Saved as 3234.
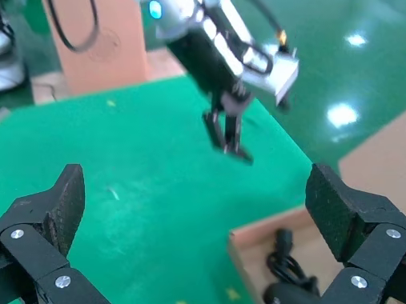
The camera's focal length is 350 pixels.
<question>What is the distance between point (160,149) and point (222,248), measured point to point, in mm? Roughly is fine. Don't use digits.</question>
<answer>Two hundred forty-three millimetres</answer>
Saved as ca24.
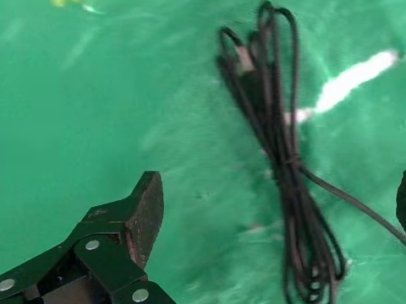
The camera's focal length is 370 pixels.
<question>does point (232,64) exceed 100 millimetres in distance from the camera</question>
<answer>Yes</answer>
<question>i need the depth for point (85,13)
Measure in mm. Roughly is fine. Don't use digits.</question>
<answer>One hundred ninety-eight millimetres</answer>
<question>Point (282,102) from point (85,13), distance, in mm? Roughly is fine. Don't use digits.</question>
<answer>One hundred nine millimetres</answer>
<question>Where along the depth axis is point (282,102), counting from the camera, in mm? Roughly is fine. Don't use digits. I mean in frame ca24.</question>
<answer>One hundred eighty-four millimetres</answer>
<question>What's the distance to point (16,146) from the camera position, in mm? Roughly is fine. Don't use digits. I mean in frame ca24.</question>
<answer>One hundred ninety-nine millimetres</answer>
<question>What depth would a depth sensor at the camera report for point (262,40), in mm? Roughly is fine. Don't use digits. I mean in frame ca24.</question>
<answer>One hundred eighty-seven millimetres</answer>
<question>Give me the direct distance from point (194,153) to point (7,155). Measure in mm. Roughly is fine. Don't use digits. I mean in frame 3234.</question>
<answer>Three hundred fifty-six millimetres</answer>
